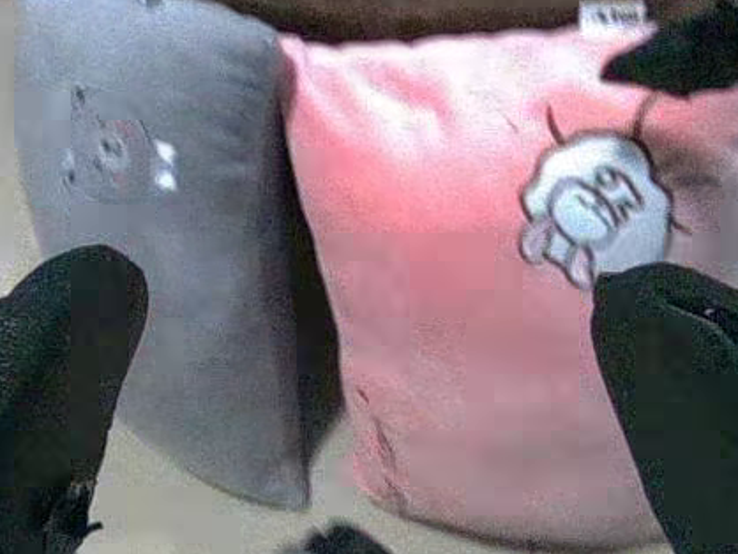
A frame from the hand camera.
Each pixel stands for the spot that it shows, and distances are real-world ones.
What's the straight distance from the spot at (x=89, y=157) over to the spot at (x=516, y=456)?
~326 millimeters
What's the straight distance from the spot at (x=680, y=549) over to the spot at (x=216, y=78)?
~360 millimeters
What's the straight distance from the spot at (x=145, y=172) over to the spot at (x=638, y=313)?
~377 millimeters
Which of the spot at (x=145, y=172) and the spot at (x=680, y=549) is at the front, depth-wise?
the spot at (x=680, y=549)
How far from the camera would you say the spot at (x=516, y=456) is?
~461 millimeters
